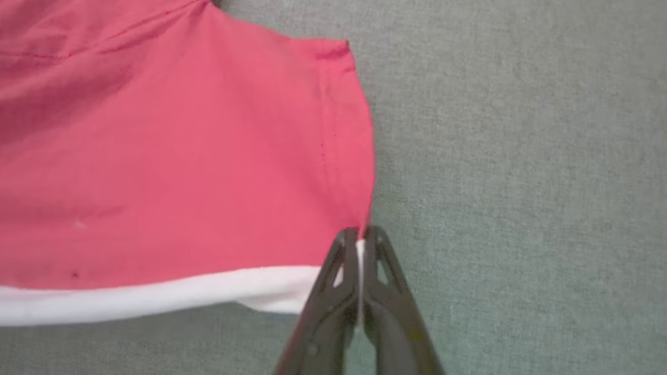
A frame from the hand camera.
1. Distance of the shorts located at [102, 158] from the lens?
19.9 cm
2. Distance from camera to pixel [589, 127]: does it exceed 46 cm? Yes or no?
No
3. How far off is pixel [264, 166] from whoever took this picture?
17.9 cm
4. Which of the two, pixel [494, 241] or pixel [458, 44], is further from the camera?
Pixel [458, 44]
